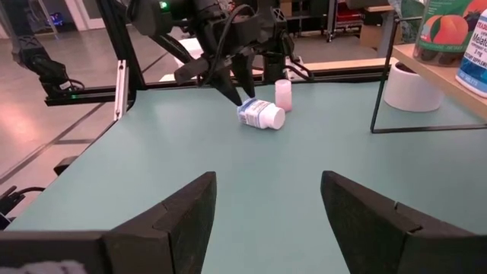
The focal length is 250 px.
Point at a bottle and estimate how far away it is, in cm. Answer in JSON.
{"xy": [259, 113], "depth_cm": 45.9}
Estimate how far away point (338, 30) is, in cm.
382.5
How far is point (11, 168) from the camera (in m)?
1.913
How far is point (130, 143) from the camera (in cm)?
46.5
